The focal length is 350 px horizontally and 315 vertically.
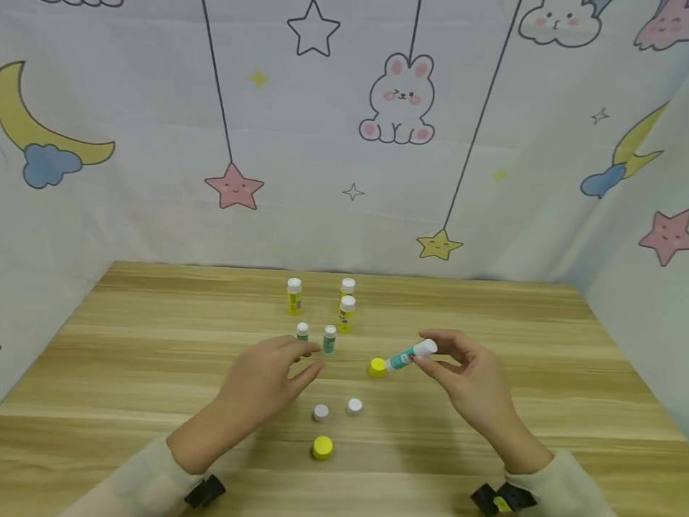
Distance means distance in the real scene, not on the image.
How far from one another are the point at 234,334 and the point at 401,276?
1.232 ft

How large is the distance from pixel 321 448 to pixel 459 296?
0.420 m

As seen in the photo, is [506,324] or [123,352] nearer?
[123,352]

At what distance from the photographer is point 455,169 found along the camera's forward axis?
598 mm

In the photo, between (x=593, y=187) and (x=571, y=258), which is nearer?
(x=593, y=187)

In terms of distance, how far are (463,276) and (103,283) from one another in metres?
0.735

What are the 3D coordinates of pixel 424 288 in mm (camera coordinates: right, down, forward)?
(167, 69, 743)

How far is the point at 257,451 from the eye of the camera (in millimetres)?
470

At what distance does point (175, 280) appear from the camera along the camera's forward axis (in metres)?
0.684

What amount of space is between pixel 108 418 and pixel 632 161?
0.940 m

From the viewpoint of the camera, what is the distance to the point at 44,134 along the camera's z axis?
0.526 metres

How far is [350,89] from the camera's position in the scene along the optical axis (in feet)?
1.723

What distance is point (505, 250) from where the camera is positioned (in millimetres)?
719

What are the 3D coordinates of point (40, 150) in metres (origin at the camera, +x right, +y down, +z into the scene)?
(-0.476, -0.187, 0.530)

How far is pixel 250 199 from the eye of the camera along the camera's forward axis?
652mm

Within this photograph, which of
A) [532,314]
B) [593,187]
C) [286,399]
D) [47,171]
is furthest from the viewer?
[532,314]

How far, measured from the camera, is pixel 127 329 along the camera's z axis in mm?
576

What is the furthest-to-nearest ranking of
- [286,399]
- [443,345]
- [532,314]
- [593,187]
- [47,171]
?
1. [532,314]
2. [593,187]
3. [47,171]
4. [443,345]
5. [286,399]

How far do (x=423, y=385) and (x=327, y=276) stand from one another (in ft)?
1.025

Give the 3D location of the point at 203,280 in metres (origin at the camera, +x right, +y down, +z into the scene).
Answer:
(-0.285, 0.049, 0.697)

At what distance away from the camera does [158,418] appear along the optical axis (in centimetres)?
46.9

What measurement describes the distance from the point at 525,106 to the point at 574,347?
462 millimetres

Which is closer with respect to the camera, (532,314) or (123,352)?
(123,352)
